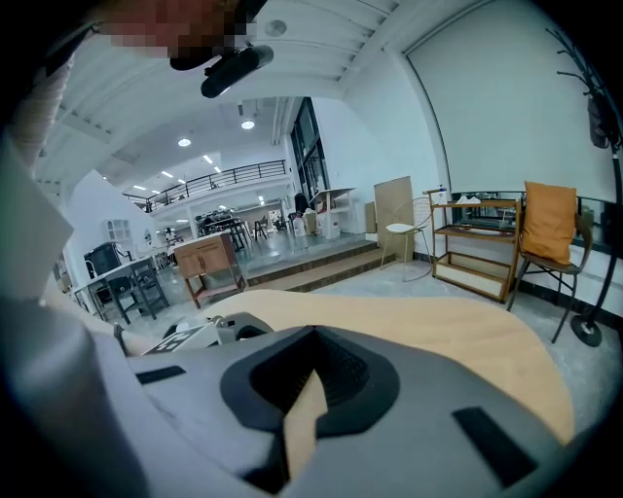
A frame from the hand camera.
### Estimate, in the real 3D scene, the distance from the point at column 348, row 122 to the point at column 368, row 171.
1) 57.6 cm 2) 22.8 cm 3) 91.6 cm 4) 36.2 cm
1)

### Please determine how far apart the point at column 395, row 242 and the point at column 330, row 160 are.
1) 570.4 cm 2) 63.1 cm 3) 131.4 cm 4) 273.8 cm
3)

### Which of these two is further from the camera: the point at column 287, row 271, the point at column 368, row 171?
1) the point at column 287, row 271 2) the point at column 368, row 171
2)

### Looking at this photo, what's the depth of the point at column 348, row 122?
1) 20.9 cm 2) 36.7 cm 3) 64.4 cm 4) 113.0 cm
4)

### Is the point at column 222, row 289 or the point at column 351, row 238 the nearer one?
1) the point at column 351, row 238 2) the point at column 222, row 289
2)

